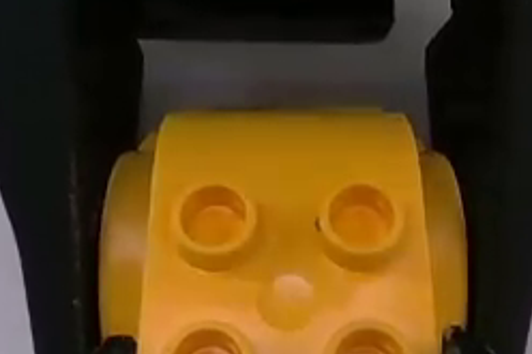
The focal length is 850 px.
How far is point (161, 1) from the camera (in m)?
0.149
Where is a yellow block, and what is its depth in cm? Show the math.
Location: (282, 275)
Edges: (140, 344), (438, 344)
Size in pixels = 438 - 140 = 298 px
Physical size ~ 3.2 cm
Distance from the camera = focal length * physical size / size in pixels = 850 * 3.2 / 298 = 9.1 cm
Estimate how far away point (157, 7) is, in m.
0.150
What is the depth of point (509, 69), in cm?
10.9
